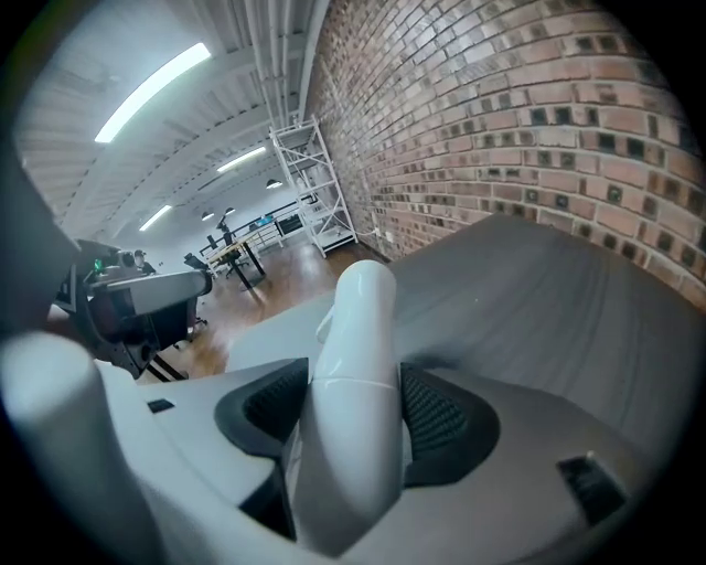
### Determine the distance from the surface at [415, 149] to the surface at [498, 365]. Round it. Reply in plain English.
Measured point to point, the surface at [415, 149] and the surface at [498, 365] are 1.0m apart.

### is the surface at [246, 277] closer than 5.6m to the camera
True or false?
true

### How far is the surface at [226, 152] from where the picture was taken? Round it. Reply in plain English.
The distance between the lens and the surface at [226, 152] is 3.0m.

